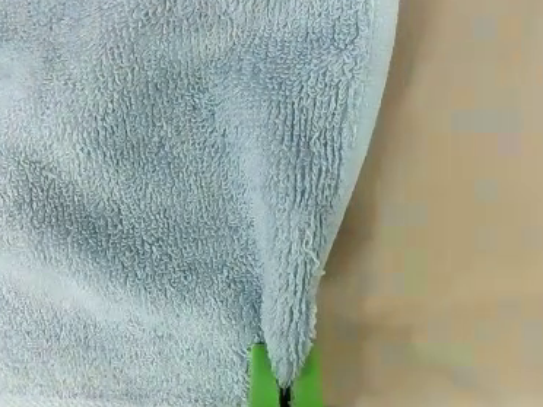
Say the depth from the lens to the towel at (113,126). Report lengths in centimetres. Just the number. 13.6
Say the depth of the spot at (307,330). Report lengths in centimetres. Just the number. 13.2
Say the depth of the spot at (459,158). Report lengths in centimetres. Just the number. 13.1
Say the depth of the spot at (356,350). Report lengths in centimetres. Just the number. 15.0
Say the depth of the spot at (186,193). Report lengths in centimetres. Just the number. 14.1
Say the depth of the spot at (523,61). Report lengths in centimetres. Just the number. 12.2
